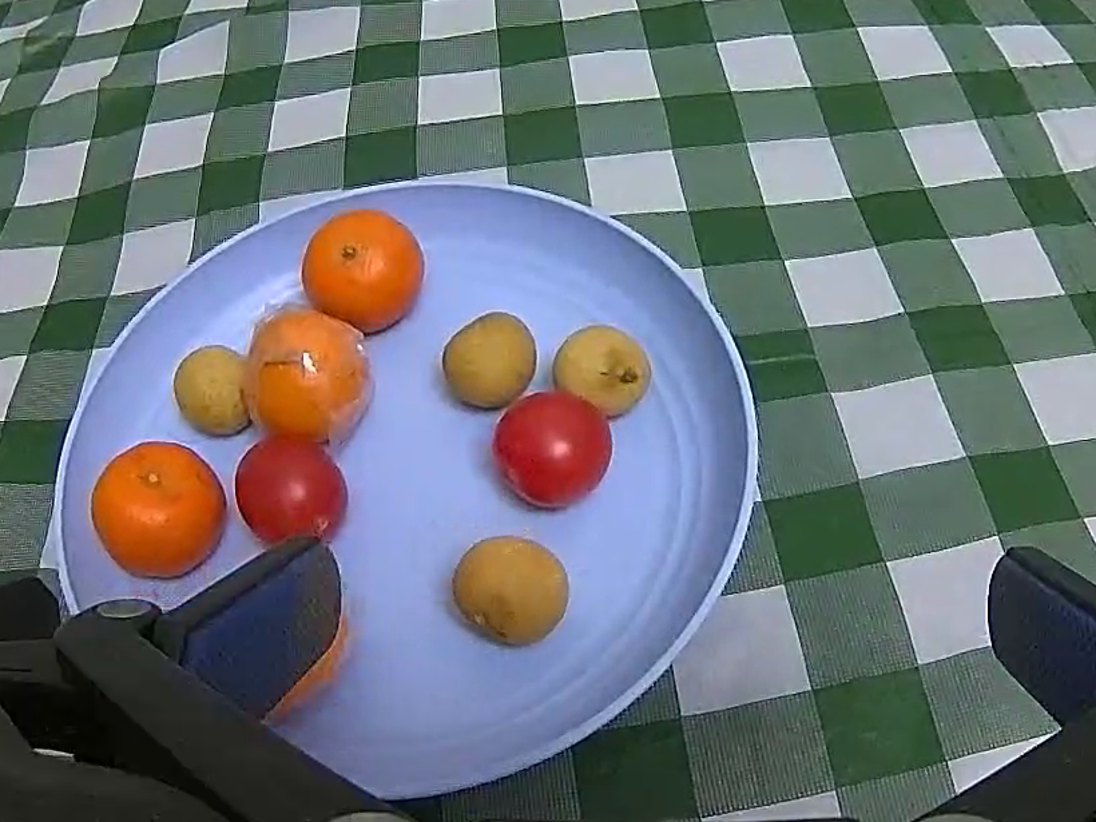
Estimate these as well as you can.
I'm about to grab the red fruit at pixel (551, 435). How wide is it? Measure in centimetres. 3.1
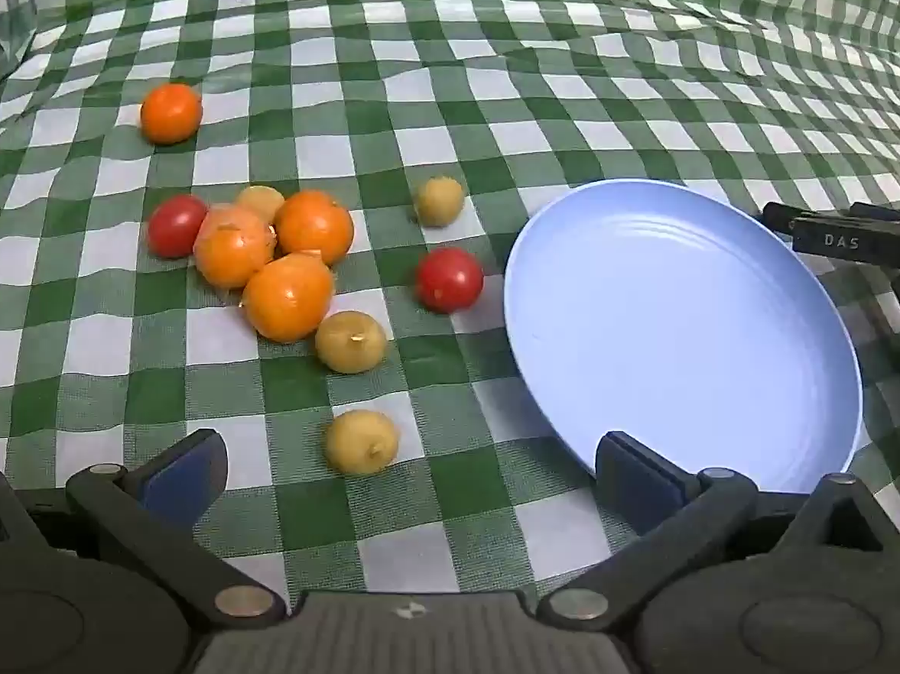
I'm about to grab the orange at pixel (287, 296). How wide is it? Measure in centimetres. 4.1
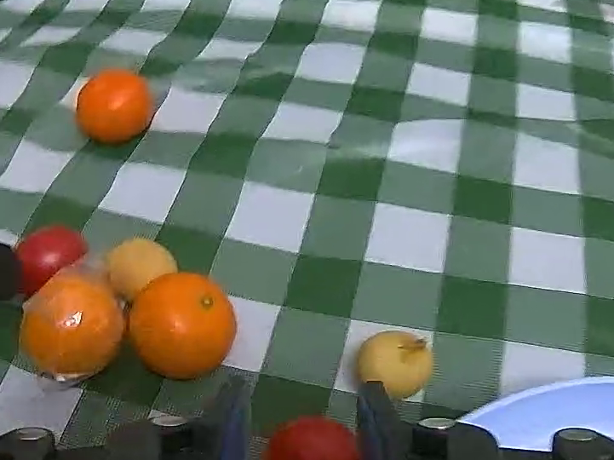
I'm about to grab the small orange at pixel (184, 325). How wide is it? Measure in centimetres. 3.8
